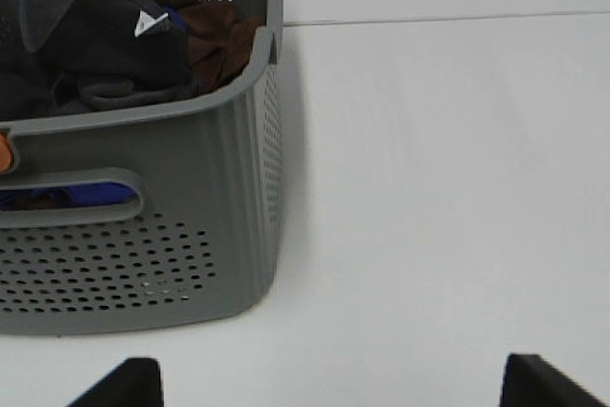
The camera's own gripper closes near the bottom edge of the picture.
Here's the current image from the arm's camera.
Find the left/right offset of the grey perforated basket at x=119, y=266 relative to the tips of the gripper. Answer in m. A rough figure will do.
0.12 meters to the left.
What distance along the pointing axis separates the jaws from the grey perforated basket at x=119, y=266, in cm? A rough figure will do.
25 centimeters.
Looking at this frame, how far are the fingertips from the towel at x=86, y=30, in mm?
388 millimeters.
